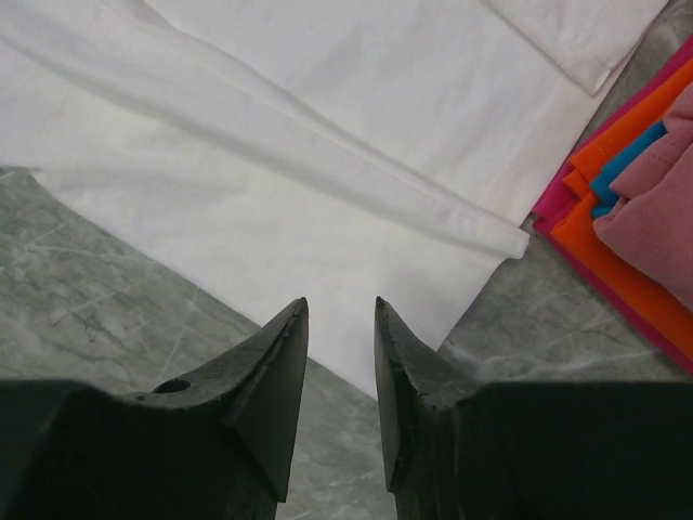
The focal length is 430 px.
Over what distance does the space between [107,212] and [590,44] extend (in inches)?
9.86

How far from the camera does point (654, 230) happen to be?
144 millimetres

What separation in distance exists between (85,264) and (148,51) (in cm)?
11.2

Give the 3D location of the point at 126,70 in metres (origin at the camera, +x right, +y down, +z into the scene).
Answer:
(-0.110, -0.090, 0.202)

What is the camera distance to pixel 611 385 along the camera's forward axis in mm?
34

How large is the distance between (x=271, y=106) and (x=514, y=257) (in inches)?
5.64

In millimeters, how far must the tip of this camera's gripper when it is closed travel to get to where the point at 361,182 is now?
87

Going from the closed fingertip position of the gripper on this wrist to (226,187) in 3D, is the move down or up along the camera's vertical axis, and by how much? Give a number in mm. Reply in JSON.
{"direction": "up", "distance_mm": 53}

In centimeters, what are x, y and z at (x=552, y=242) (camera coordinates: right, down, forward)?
(9.9, -0.8, 21.3)

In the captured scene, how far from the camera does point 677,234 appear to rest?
0.141 m

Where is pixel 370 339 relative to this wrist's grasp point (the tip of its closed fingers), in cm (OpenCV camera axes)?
(1.3, 2.4, 7.3)

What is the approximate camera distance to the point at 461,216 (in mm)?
217

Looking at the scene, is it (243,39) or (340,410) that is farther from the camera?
(340,410)

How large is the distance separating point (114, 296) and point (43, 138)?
3.32 inches

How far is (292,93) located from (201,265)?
0.319ft

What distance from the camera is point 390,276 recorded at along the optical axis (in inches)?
8.69

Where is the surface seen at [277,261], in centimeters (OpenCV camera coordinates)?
(-4.0, 0.2, 21.8)

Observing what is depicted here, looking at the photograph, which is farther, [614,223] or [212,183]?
[212,183]

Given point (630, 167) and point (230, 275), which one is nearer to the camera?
point (630, 167)

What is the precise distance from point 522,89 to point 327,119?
9.7cm

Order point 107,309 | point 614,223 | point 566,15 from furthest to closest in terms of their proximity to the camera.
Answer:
point 107,309 > point 566,15 > point 614,223

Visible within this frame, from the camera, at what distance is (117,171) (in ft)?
0.688

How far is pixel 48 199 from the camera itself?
0.215 meters

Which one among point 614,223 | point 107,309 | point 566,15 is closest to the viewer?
point 614,223

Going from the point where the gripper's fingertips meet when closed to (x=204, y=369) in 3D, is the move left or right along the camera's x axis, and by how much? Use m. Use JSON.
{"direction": "left", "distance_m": 0.026}

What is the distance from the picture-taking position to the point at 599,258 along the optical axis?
191mm

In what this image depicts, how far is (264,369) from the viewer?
0.088m
